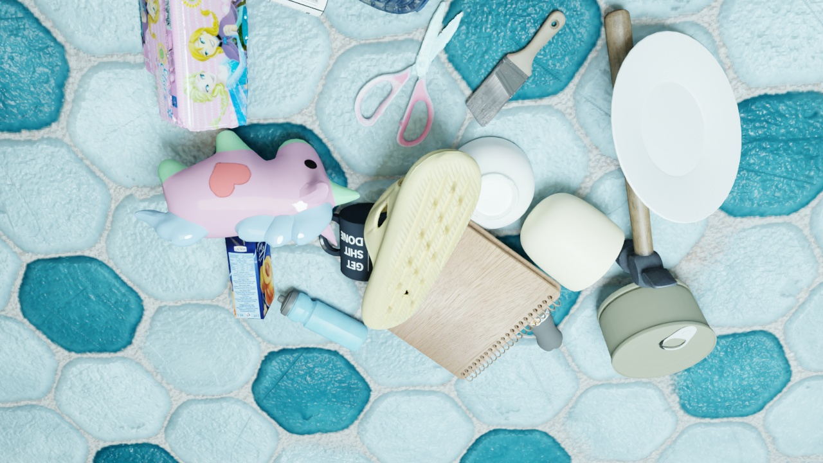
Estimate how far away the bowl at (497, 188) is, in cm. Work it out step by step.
Edges: (495, 136), (495, 229)
Real span across the line of sight ≈ 11.2 cm
Span in pixels = 229 - 136 = 93 px
Focal length ≈ 590 px
Depth = focal length · real span / span in pixels = 590 · 11.2 / 93 = 71.1 cm
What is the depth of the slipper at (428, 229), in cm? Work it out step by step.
Edges: (464, 152), (365, 324)
Real span across the line of sight ≈ 22.8 cm
Span in pixels = √((464 - 365)² + (324 - 152)²) = 198 px
Depth = focal length · real span / span in pixels = 590 · 22.8 / 198 = 67.9 cm
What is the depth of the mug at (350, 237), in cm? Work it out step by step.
Edges: (357, 202), (357, 281)
Real span across the line of sight ≈ 9.9 cm
Span in pixels = 281 - 202 = 79 px
Depth = focal length · real span / span in pixels = 590 · 9.9 / 79 = 73.9 cm
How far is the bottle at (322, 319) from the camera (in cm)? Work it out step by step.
Edges: (279, 297), (365, 340)
Real span across the line of sight ≈ 13.2 cm
Span in pixels = √((365 - 279)² + (340 - 297)²) = 96 px
Depth = focal length · real span / span in pixels = 590 · 13.2 / 96 = 81.1 cm
